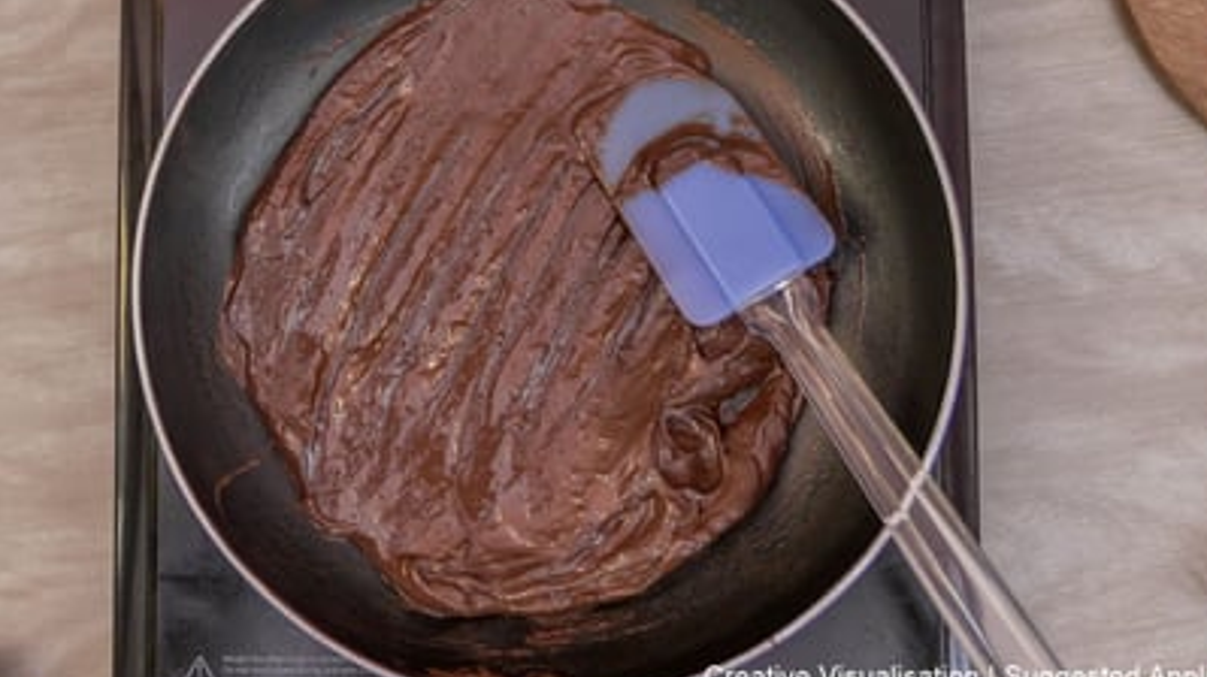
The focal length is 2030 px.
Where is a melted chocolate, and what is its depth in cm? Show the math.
Pixel: (494, 315)
Edge pixels: (409, 13), (579, 605)
Size in the image = √((579 − 409)² + (605 − 13)²) = 616 px
True size ≈ 20.7 cm
Distance from the camera = focal length × true size ÷ size in the image = 2030 × 20.7 ÷ 616 = 68.2 cm
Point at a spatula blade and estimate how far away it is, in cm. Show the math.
Pixel: (706, 200)
Edge pixels: (621, 98), (778, 288)
Size in the image = √((778 − 621)² + (288 − 98)²) = 246 px
True size ≈ 7.9 cm
Distance from the camera = focal length × true size ÷ size in the image = 2030 × 7.9 ÷ 246 = 65.2 cm
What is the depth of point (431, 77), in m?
0.69
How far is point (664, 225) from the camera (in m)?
0.66
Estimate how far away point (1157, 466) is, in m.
0.73
